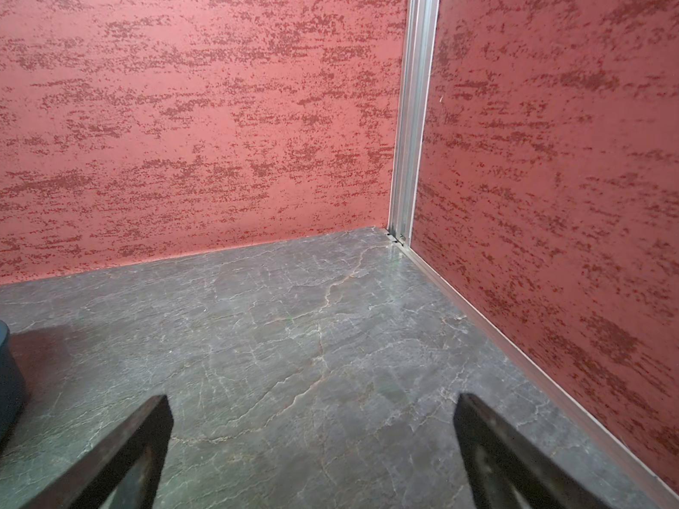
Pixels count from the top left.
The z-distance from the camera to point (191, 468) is 20.1 centimetres.
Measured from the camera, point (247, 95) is 39.9 centimetres away.
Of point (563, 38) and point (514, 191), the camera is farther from point (514, 191).
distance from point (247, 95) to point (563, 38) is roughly 35.5 centimetres
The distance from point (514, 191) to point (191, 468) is 39.6 centimetres.
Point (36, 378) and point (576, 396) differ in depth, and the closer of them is point (36, 378).
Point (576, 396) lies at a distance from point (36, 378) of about 53.2 centimetres.
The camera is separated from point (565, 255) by 30.3 centimetres.
